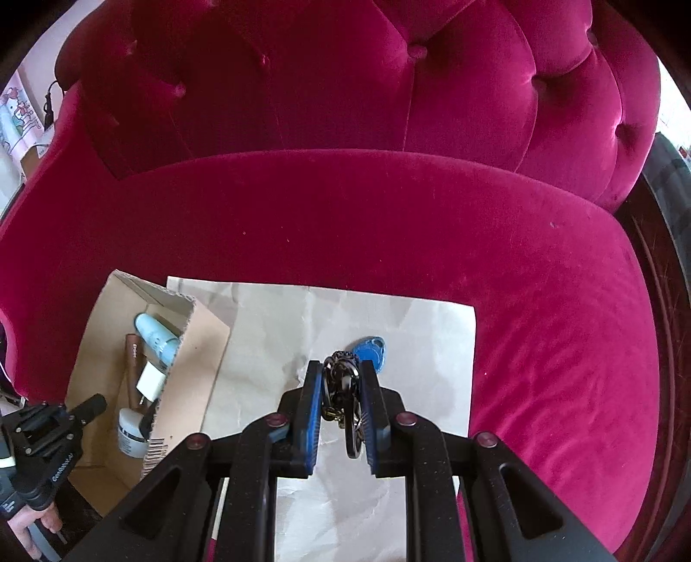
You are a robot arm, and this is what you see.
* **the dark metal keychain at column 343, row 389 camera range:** 0.11 m
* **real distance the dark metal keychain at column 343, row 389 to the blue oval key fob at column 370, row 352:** 0.09 m
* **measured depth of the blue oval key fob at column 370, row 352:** 0.20 m
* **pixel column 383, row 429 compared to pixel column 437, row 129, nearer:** Pixel column 383, row 429
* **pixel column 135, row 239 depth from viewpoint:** 0.28 m
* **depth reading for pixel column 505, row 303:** 0.21 m
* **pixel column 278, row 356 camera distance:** 0.21 m
